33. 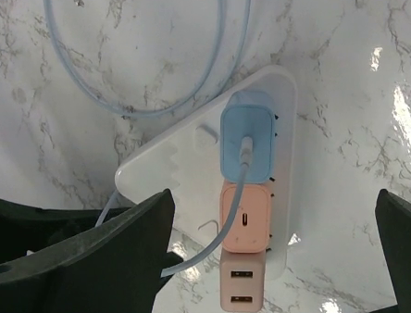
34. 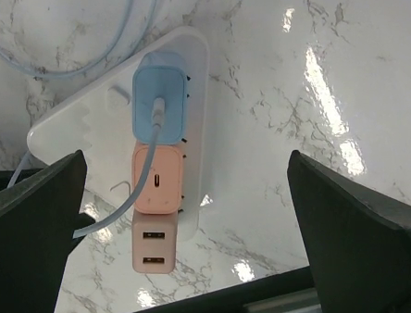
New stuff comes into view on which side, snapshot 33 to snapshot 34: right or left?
right

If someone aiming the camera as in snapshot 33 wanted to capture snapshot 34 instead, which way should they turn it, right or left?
right

